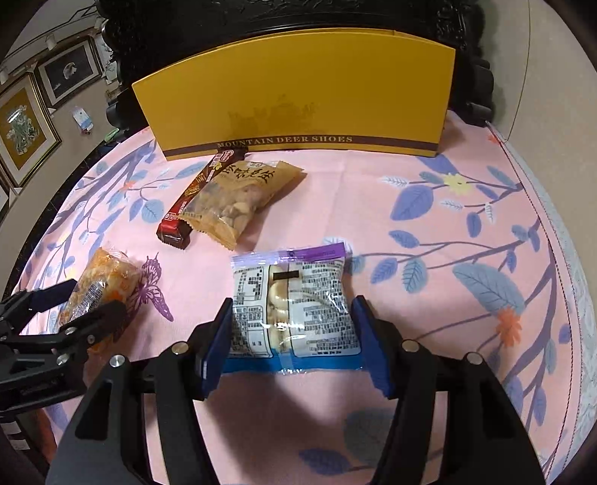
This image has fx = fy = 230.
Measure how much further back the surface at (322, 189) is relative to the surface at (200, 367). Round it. 5 inches
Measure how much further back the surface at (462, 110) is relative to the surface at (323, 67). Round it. 4 inches
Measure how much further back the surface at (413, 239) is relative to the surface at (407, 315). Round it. 1 inch
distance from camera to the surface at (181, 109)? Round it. 8 inches
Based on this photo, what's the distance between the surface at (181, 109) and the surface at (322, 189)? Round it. 7 inches
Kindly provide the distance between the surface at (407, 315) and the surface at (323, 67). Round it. 7 inches
